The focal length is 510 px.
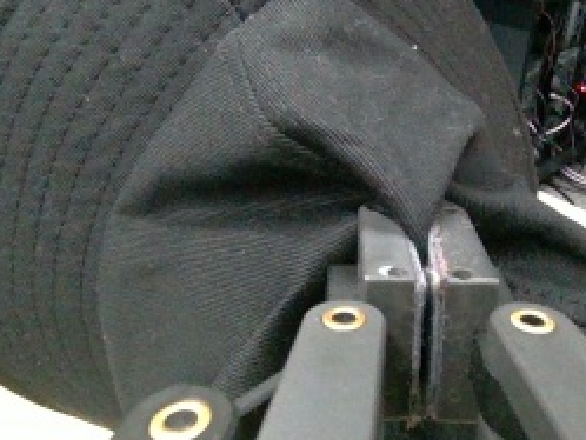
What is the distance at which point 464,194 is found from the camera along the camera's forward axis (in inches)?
4.17

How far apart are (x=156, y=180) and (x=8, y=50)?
6.8 centimetres

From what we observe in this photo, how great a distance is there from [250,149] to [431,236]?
1.40 inches

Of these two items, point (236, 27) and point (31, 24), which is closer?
point (236, 27)

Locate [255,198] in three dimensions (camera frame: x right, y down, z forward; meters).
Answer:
(-0.007, -0.004, 0.097)

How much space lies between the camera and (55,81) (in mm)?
133

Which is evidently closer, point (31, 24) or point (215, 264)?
point (215, 264)

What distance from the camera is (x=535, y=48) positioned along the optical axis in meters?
1.48

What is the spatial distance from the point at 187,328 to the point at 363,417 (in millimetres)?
55

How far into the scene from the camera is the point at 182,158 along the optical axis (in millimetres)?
99

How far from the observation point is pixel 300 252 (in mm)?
92

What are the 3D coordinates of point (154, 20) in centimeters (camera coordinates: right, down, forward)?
(-3.0, -4.4, 11.4)

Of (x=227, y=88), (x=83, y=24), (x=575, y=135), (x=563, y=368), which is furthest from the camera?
(x=575, y=135)

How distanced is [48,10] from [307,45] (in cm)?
7.4

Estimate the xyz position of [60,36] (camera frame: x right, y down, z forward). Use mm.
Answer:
(-56, -45, 129)

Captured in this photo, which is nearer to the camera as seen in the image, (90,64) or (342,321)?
(342,321)

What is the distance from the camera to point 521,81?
1.37 metres

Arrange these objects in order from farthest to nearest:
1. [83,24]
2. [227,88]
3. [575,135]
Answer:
1. [575,135]
2. [83,24]
3. [227,88]

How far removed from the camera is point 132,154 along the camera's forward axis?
0.13 metres

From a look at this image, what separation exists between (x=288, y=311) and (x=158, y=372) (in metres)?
0.04

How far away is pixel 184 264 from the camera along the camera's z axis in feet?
0.33

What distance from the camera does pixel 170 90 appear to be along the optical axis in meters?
0.12
